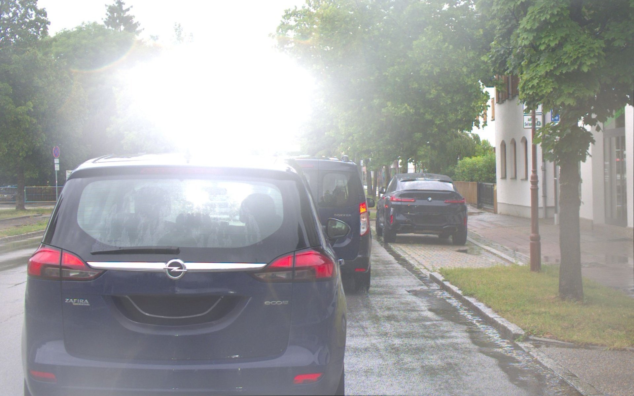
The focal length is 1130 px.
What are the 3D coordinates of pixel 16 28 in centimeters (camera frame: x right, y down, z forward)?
(-1114, -614, 4229)

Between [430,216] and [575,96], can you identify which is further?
[430,216]

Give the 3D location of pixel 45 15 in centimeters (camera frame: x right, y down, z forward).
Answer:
(-1024, -674, 4297)

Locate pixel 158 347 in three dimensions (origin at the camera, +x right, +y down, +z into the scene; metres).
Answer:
(-0.79, 0.77, 5.71)

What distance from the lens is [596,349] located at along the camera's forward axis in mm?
9899

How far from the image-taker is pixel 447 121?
3683 cm

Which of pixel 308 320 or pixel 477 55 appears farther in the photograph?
pixel 477 55

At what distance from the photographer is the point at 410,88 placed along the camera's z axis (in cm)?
3770

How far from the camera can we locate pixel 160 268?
5.78 m

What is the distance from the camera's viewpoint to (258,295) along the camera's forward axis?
5755 mm

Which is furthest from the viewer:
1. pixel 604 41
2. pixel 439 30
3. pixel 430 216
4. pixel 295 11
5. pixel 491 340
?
pixel 295 11

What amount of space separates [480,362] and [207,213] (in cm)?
424

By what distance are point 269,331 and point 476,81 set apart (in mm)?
31673

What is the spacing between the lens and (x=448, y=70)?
3569 centimetres

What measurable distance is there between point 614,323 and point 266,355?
20.6 feet

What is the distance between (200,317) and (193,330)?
7 cm

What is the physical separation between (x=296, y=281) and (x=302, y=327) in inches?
9.7

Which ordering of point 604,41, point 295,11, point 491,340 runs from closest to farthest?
1. point 491,340
2. point 604,41
3. point 295,11

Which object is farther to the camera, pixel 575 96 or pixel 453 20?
pixel 453 20

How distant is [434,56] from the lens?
36118 mm

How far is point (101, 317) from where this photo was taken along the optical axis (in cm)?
576

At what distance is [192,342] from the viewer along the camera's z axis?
18.7ft

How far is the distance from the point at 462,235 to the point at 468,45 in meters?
14.7
